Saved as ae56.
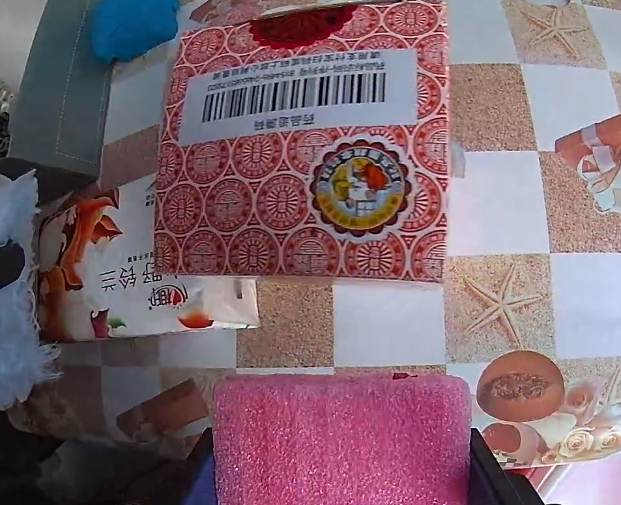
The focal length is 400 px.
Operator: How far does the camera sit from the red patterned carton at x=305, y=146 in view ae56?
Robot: 9.2 centimetres
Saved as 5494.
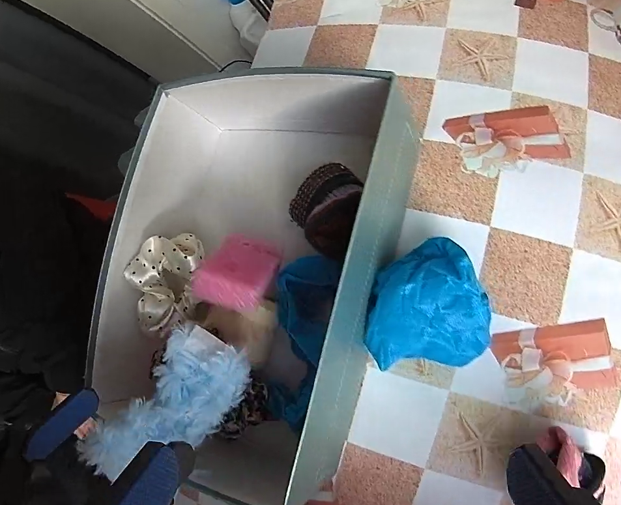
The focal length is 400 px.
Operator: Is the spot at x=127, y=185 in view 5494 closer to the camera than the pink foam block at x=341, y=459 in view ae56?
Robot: no
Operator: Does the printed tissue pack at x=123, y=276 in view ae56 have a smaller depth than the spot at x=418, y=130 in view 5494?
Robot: yes
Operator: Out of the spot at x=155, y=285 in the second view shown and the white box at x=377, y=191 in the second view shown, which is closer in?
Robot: the white box at x=377, y=191 in the second view shown
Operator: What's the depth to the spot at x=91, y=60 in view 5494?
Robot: 91.8 centimetres
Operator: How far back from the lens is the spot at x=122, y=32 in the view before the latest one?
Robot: 27.8 centimetres
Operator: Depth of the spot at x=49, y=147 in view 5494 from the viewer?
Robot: 89.4 centimetres
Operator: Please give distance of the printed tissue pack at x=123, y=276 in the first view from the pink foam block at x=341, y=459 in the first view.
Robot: 17.1 centimetres
